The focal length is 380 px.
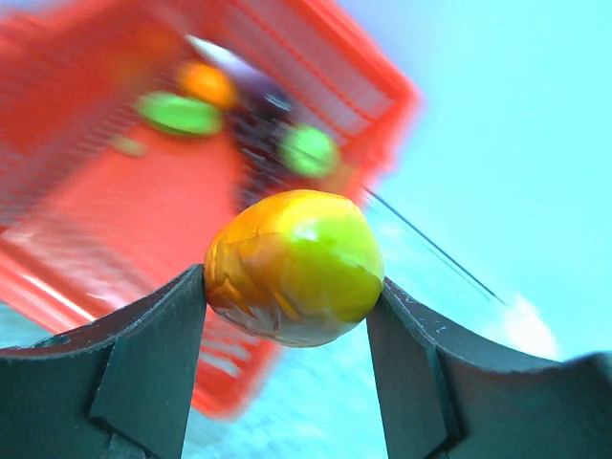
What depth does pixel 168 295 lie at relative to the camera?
4.24 inches

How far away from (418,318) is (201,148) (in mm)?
539

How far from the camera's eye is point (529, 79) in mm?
435

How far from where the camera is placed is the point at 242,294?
0.126 meters

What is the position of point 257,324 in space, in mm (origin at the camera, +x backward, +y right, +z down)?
(-131, -16, 32)

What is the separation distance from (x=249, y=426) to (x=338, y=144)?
1.362 ft

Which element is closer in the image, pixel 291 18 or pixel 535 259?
pixel 291 18

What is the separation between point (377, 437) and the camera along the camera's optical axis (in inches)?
22.19

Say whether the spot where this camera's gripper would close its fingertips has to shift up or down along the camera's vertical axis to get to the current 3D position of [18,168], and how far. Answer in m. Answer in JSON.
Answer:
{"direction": "up", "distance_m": 0.083}

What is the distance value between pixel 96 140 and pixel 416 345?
51.4 cm

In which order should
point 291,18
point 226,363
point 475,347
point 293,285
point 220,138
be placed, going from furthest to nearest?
point 220,138, point 291,18, point 226,363, point 293,285, point 475,347

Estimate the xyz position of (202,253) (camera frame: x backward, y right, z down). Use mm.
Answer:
(-532, -146, 31)

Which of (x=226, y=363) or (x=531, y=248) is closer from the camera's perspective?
(x=226, y=363)

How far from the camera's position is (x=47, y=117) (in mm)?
367

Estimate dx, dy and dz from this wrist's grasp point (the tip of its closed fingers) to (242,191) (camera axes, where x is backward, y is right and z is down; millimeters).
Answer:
(-422, -89, -79)

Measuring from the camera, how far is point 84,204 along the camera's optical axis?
0.484 metres

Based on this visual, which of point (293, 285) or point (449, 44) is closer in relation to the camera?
point (293, 285)

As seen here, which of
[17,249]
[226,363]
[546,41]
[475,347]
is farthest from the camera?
[17,249]

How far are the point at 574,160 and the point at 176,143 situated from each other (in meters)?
0.550

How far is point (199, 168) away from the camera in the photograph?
566 millimetres

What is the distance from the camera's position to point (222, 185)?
574 millimetres

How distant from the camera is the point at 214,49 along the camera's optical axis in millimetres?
535

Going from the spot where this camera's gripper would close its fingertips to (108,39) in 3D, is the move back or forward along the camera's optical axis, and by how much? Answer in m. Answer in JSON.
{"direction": "forward", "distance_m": 0.218}

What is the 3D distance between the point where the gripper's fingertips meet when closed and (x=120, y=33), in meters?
0.364

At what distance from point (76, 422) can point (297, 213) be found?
79 mm

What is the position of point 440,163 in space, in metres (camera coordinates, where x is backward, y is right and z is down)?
(-0.591, 0.215, -0.109)

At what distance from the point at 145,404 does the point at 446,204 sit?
64.0 centimetres
